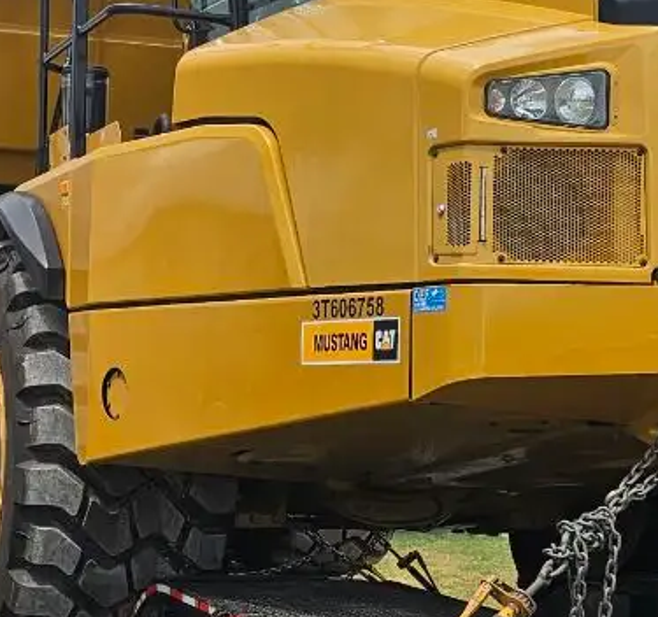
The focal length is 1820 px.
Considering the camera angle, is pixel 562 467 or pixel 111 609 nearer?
pixel 562 467

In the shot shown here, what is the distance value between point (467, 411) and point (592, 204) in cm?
61

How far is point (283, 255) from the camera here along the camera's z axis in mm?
5070

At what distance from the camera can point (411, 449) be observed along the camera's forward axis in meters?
5.18

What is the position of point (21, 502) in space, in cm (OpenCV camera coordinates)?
(-108, 68, 641)

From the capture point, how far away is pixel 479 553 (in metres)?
17.2

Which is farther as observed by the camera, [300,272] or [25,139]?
[25,139]

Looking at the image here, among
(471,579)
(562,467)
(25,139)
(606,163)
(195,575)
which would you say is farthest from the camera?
(471,579)

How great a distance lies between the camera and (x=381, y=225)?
464cm

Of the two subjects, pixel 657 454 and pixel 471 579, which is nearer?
pixel 657 454

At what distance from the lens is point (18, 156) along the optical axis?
9272 mm

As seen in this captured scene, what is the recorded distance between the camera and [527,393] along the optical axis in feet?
14.5

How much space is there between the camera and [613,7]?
4649mm

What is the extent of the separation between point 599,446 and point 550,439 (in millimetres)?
204

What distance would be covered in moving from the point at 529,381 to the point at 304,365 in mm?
814

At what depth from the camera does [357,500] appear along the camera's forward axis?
6.56m

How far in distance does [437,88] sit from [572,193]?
1.39ft

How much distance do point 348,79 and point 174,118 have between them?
1149mm

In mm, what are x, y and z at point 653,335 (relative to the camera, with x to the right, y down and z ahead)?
(781, 65, 4350)

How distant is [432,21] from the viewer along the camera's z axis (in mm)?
4900

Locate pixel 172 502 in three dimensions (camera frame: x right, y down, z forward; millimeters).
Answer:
(-559, 695, 6535)

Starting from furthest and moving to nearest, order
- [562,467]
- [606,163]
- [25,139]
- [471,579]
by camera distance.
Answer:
1. [471,579]
2. [25,139]
3. [562,467]
4. [606,163]

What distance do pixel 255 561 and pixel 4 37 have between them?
3240 millimetres
